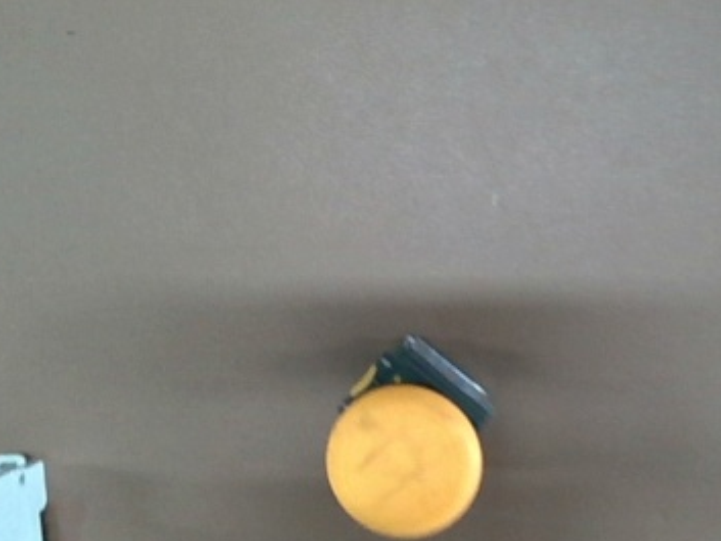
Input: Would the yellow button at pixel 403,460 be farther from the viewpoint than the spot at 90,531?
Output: nope
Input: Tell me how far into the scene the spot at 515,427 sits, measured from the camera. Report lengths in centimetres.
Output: About 26.7 centimetres from the camera.
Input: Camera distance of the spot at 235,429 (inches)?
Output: About 11.1 inches from the camera.
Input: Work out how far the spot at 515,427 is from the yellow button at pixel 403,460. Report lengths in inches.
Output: Roughly 3.3 inches.
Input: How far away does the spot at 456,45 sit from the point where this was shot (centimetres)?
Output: That's 26.3 centimetres.
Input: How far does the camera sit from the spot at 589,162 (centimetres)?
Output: 25.8 centimetres, roughly.
